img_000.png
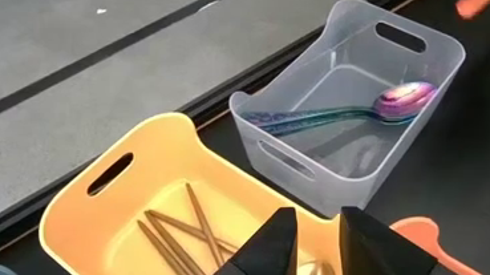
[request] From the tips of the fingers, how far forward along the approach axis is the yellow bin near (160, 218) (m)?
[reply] 0.241 m
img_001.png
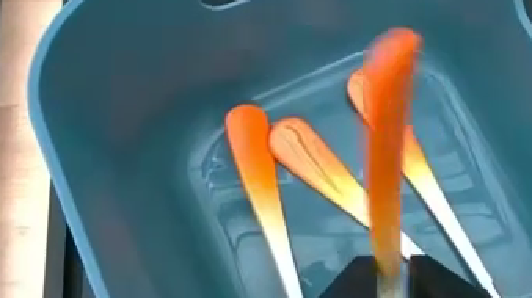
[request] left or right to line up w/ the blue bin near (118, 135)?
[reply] left
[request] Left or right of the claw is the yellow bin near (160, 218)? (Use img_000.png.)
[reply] left
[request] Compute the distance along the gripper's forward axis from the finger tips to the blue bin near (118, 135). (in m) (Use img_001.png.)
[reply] 0.054 m
